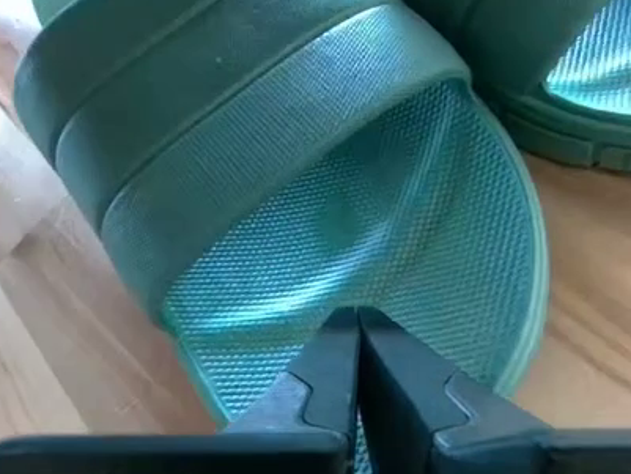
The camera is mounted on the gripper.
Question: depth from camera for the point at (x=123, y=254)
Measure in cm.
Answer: 11.5 cm

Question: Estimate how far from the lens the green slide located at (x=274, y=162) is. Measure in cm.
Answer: 10.8 cm

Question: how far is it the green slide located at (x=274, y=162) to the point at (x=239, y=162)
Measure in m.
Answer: 0.008 m

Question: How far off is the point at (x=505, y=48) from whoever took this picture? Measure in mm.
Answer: 123 mm

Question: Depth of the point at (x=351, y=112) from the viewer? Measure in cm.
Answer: 10.8 cm

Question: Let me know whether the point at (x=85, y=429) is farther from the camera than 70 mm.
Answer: Yep

